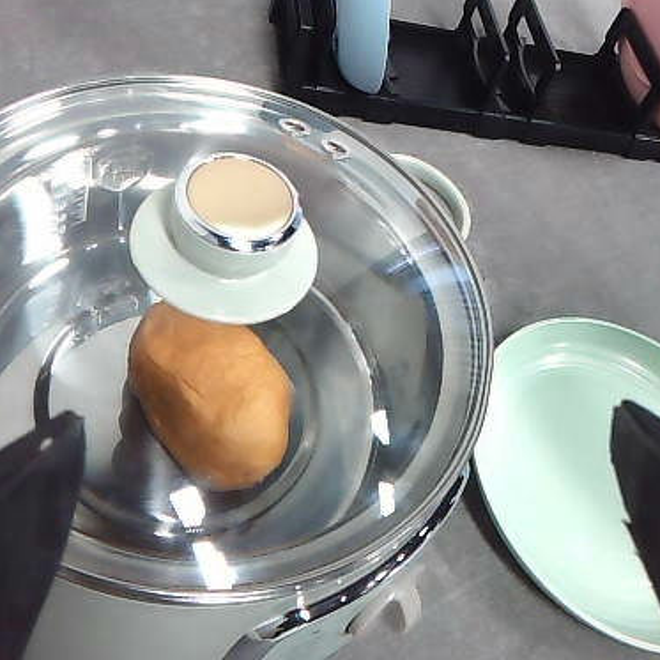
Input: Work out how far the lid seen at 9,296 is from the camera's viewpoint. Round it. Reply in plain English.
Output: The image puts the lid seen at 9,296 at a depth of 15 inches.
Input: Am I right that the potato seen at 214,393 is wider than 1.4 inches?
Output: Yes
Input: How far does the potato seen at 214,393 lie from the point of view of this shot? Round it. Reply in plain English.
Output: The camera is separated from the potato seen at 214,393 by 14 inches.
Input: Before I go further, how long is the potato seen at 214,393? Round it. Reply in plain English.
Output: Measured along its longest side, the potato seen at 214,393 is about 4 inches.
